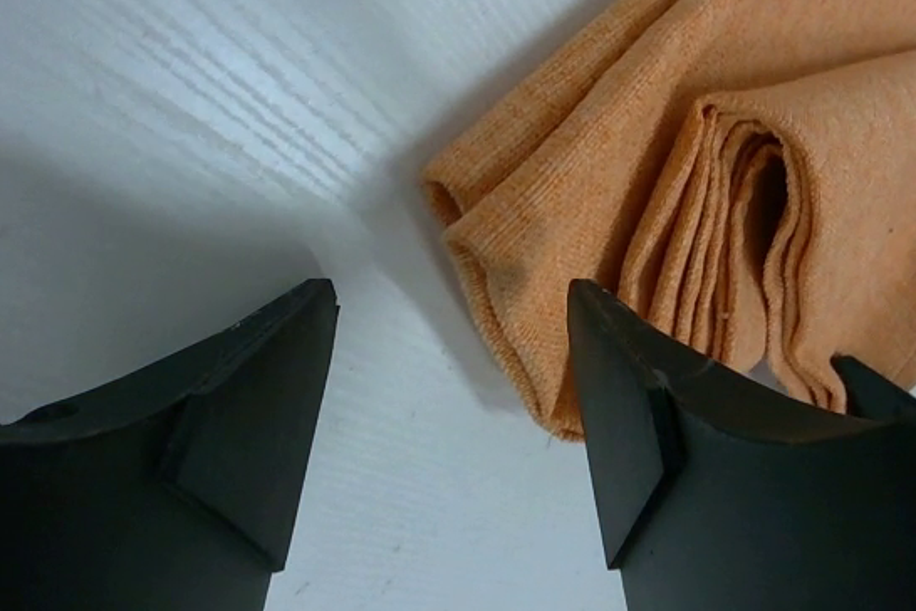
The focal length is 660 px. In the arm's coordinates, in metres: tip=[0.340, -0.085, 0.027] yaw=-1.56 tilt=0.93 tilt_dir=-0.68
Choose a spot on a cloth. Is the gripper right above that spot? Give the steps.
Cloth: at (769, 148)
Where the gripper would land: (405, 271)
Offset right in the picture ~ 0.128 m
Offset up in the picture ~ 0.024 m
Picture right, in the arm's axes = (cos(yaw), sin(yaw)) = (cos(-1.56), sin(-1.56)) = (0.011, -1.000)
Picture up, in the arm's axes = (-sin(yaw), cos(yaw)) = (1.000, 0.011)
Move = offset right * picture right + offset up * picture up = 0.128 * (0.011, -1.000) + 0.024 * (1.000, 0.011) = (0.025, -0.128) m
Goal = tip + move = (0.340, -0.085) + (0.025, -0.128) = (0.365, -0.213) m
Length of the move = sqrt(0.025**2 + (-0.128)**2) = 0.130 m
Lined up (within 0.02 m)? 0.130 >= 0.02, so no
